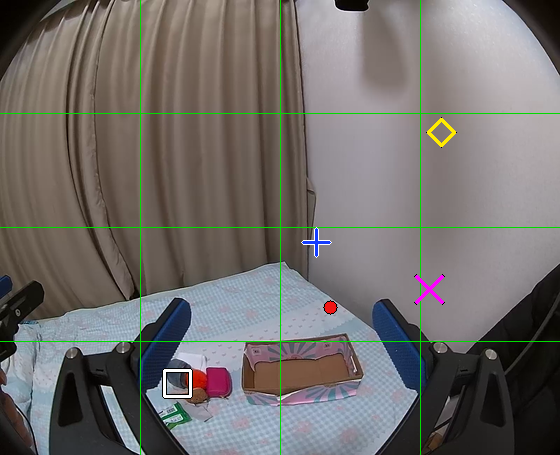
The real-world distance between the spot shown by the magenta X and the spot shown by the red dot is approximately 41.1 cm.
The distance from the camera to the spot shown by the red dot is 84.8 cm.
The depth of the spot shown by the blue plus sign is 117.4 cm.
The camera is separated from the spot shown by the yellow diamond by 43.4 cm.
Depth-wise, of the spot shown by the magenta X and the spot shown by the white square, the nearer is the spot shown by the white square.
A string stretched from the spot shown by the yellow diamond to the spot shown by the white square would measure 106.6 cm.
